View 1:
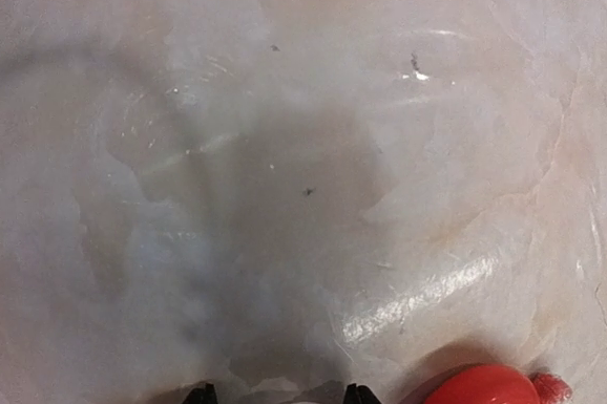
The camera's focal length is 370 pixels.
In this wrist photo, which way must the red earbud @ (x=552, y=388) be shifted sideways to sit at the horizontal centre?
Left

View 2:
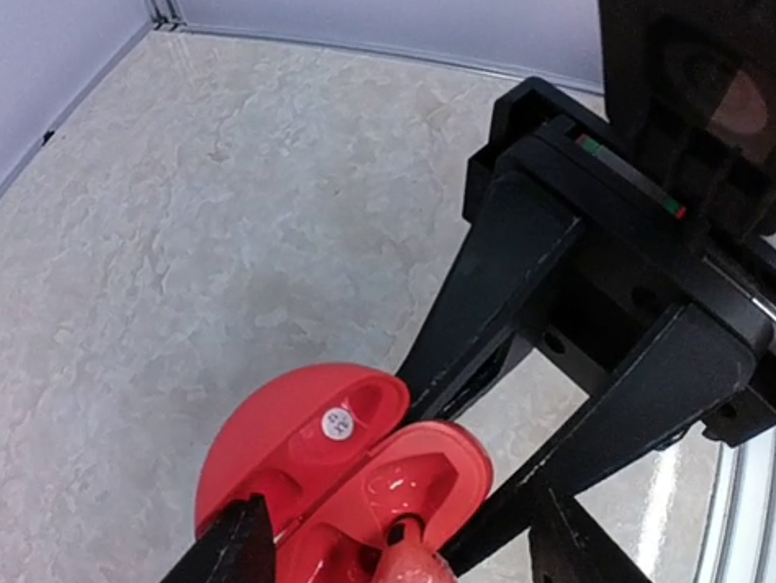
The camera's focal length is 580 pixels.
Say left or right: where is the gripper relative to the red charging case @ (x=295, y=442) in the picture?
Right

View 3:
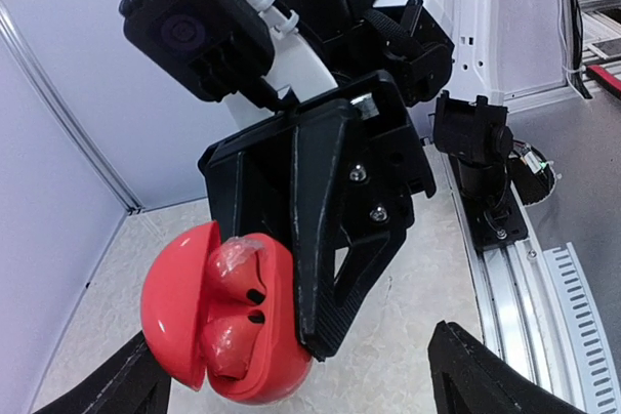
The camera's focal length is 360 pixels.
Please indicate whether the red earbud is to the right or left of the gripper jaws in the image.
Left

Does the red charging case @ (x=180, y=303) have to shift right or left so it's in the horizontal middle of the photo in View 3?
Right

